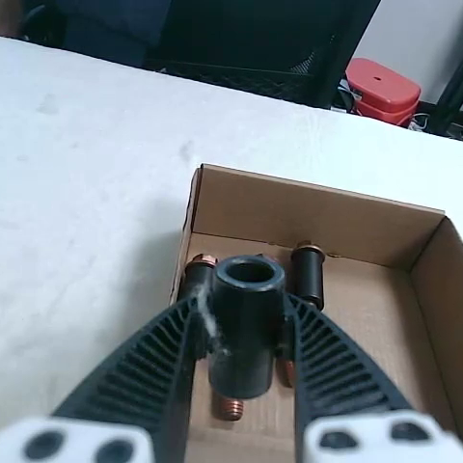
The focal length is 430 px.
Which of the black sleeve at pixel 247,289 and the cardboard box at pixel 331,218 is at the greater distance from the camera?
cardboard box

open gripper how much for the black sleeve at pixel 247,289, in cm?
2.0

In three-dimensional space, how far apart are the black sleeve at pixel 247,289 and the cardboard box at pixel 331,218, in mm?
168

